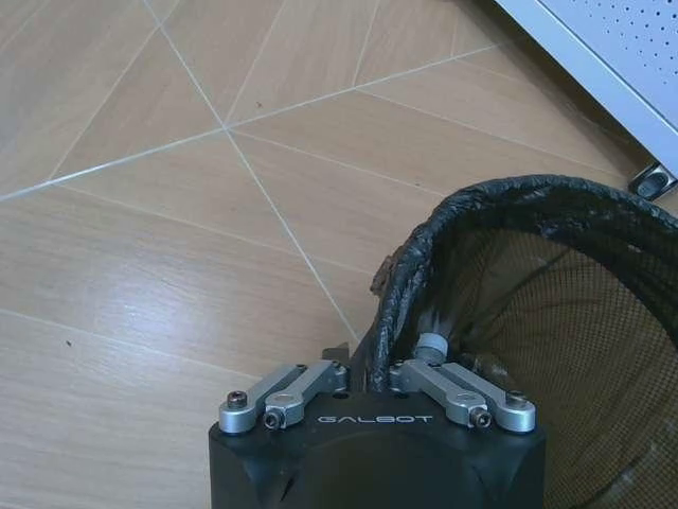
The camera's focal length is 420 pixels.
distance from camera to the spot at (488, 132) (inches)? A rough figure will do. 24 in
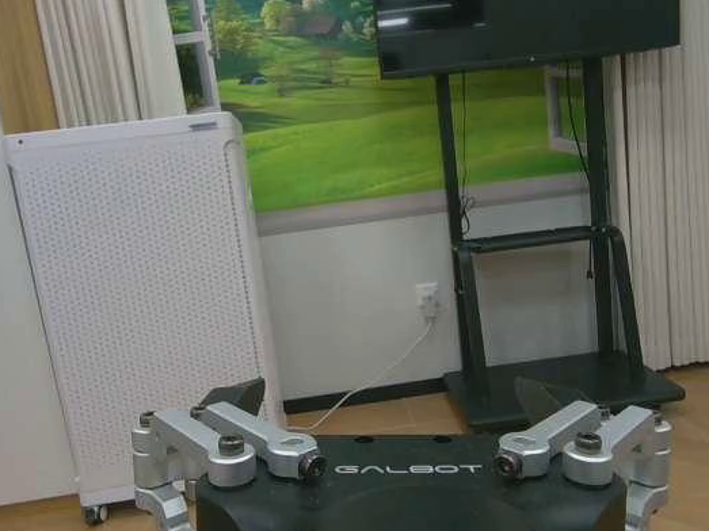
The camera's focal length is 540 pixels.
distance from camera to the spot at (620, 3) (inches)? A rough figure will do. 65 in
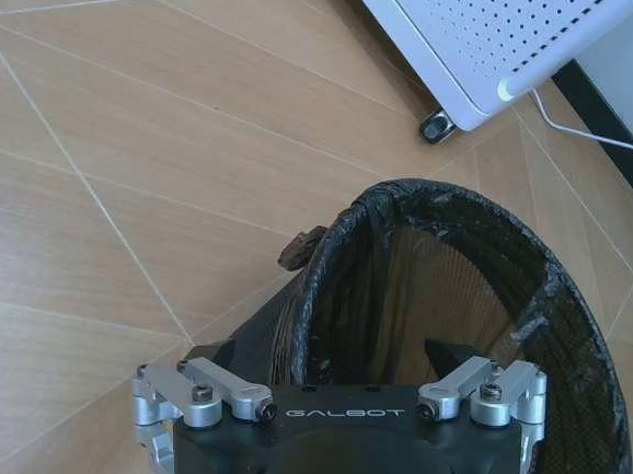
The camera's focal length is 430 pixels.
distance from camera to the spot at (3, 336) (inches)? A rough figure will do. 14 in
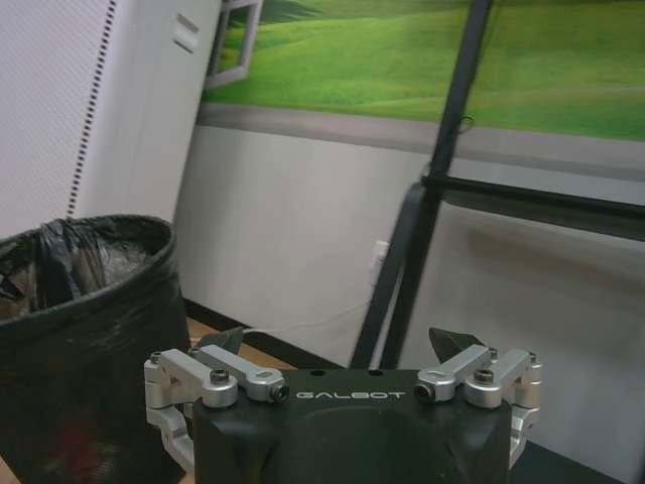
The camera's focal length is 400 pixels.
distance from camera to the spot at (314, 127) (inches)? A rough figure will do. 48 in
